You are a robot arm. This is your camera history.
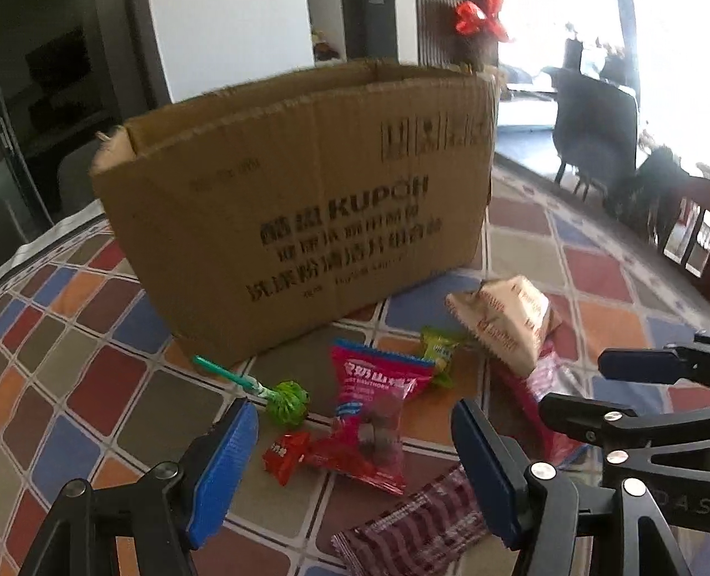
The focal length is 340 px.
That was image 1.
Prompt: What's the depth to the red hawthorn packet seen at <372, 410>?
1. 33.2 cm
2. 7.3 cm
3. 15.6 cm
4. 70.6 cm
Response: 3

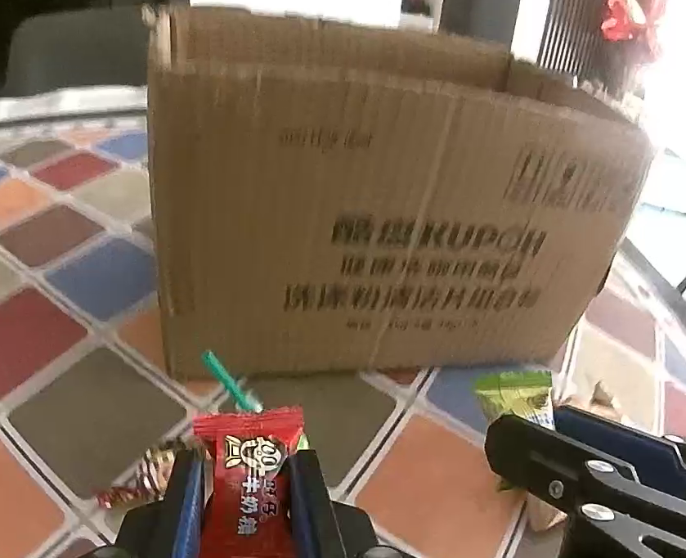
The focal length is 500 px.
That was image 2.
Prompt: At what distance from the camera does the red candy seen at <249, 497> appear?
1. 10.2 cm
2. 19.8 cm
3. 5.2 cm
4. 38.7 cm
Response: 1

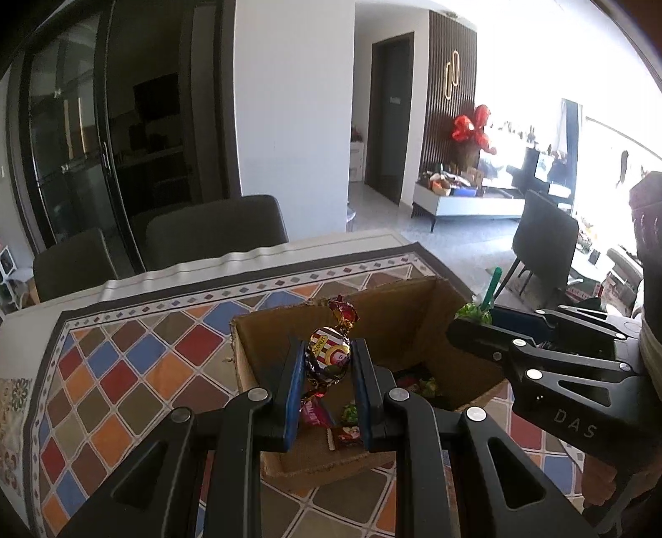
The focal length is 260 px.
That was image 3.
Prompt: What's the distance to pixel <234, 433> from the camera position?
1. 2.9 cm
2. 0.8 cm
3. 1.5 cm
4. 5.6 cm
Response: 4

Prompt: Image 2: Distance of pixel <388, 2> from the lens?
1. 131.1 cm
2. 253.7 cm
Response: 1

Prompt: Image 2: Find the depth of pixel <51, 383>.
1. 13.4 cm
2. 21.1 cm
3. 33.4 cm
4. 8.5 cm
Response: 2

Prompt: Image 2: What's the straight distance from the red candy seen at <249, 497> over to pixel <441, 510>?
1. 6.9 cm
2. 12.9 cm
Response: 2

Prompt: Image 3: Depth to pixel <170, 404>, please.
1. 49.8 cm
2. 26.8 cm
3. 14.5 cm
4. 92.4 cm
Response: 2

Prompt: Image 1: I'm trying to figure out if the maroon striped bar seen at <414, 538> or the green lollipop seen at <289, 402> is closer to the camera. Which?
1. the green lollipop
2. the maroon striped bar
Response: 2

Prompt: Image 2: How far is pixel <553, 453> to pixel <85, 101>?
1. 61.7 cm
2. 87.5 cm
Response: 1

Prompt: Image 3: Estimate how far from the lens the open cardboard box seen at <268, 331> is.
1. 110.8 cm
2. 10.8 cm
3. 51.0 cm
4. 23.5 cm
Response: 4

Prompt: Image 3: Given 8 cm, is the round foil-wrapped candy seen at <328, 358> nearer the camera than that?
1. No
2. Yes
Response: 1

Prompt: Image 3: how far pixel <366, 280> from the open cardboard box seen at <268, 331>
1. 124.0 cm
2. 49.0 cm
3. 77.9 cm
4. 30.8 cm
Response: 4

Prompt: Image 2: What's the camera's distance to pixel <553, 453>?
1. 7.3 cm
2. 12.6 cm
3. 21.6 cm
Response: 2

